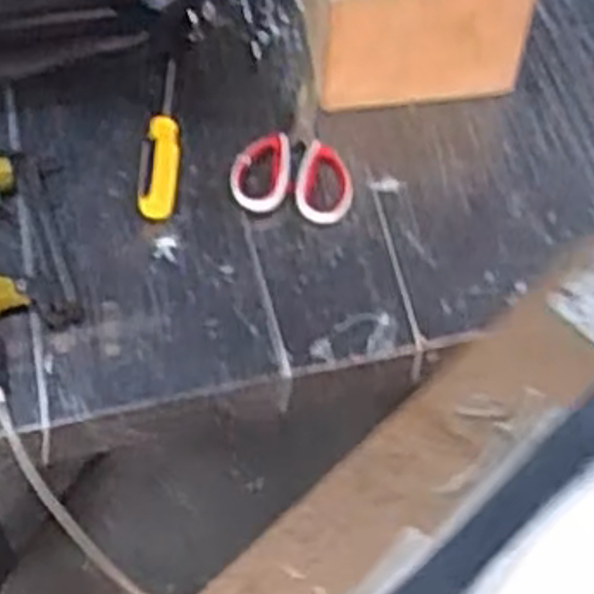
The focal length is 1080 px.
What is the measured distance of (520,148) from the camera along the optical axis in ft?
3.531

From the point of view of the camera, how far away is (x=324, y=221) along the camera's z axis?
1009 mm

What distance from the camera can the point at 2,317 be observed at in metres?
0.917

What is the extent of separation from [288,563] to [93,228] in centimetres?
58.1

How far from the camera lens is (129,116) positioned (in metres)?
1.075

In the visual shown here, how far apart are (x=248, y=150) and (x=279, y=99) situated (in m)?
0.080

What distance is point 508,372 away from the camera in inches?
21.74

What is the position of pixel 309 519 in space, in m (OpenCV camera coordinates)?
(0.005, 0.102, 0.504)

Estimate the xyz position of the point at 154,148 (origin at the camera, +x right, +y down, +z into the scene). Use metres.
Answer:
(-0.136, -0.141, 1.023)

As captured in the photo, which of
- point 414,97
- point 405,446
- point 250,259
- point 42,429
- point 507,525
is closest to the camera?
point 507,525

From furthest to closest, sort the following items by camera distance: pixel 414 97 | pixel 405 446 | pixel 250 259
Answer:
pixel 414 97
pixel 250 259
pixel 405 446

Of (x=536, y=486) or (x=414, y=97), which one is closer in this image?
(x=536, y=486)

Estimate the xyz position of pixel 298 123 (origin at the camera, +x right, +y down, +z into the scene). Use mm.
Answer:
(2, -174, 1078)

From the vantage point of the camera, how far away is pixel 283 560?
48.9 centimetres

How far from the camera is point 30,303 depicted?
922 millimetres

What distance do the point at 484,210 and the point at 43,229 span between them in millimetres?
409

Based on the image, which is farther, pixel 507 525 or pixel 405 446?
pixel 405 446

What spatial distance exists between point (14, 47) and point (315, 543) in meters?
0.740

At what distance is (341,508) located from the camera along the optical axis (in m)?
0.508

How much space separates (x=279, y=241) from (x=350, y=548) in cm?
53.5

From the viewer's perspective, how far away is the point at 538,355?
0.557 meters

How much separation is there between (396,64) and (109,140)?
291 mm
